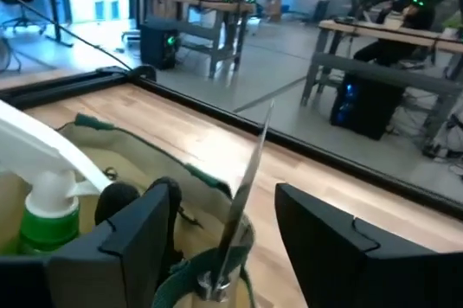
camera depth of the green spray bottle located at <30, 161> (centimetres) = 14.3
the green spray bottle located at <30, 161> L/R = left
